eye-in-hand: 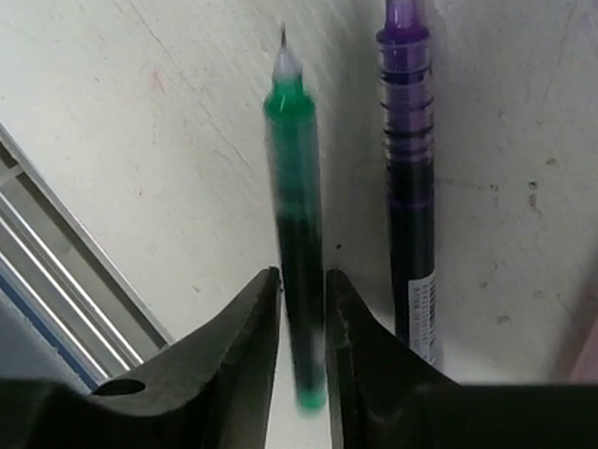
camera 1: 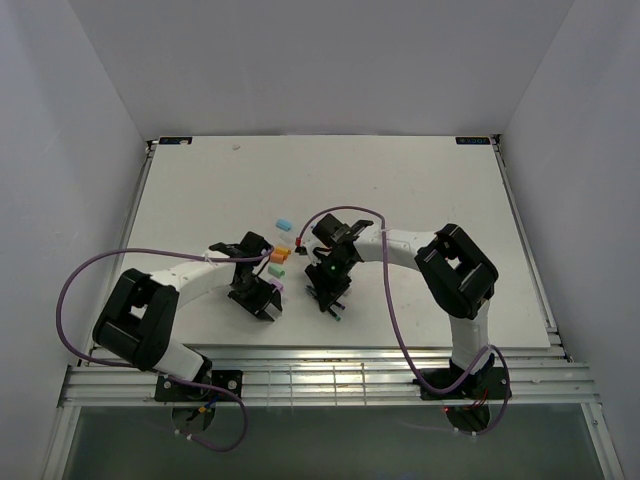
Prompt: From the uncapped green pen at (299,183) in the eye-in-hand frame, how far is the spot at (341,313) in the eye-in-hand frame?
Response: Looks like 29 mm.

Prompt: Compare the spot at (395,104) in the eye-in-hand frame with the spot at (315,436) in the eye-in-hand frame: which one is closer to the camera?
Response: Should be the spot at (395,104) in the eye-in-hand frame.

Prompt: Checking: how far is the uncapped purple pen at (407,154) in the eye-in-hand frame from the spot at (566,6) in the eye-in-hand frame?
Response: Estimated: 36 mm.

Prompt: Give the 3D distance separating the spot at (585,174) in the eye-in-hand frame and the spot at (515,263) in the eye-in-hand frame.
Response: Best guess: 26 mm.

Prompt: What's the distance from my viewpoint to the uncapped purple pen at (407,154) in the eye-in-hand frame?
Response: Approximately 106 mm.

